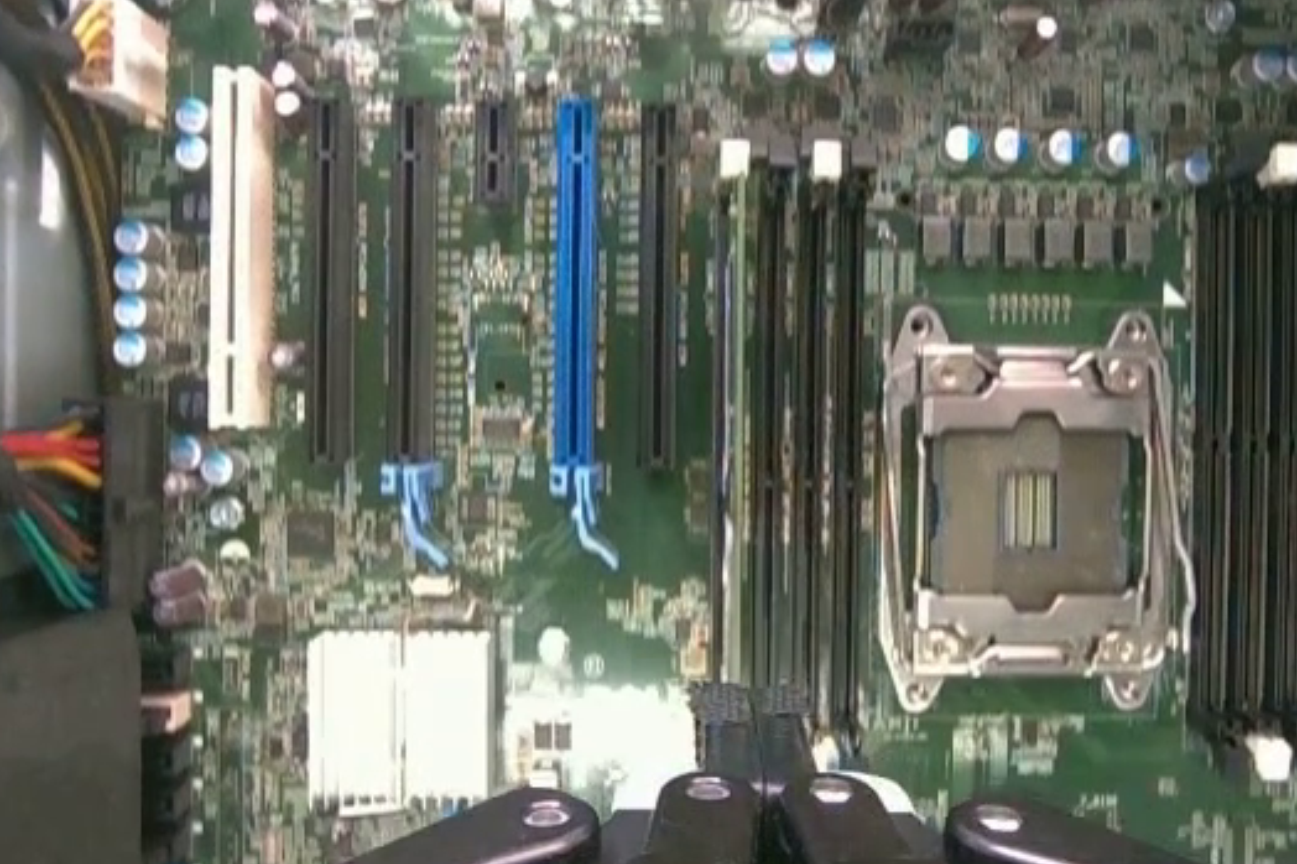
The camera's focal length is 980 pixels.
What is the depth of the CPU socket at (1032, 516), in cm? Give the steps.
Real size ≈ 8.4 cm
Edges: (1032, 347), (1032, 677)
Size in the image = 677 - 347 = 330 px
Depth = focal length · real size / size in the image = 980 · 8.4 / 330 = 24.9 cm
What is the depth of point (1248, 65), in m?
0.249
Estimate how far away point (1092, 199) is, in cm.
25.2
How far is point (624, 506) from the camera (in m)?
0.250
